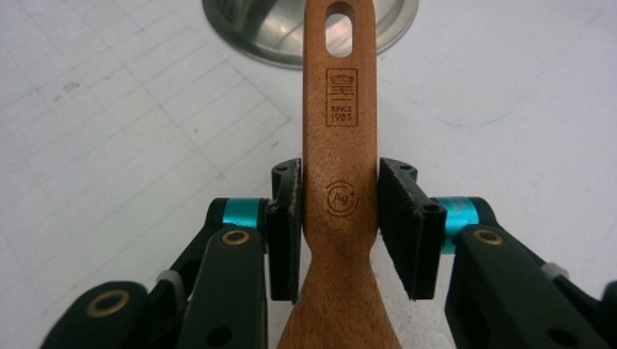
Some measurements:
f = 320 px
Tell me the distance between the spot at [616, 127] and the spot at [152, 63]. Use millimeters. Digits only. 271
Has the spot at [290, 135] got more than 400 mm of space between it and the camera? no
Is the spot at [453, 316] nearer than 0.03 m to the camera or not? no
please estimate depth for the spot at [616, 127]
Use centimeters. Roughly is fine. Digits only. 18
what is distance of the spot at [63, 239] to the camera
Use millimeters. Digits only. 149
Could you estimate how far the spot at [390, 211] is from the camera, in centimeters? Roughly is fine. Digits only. 9
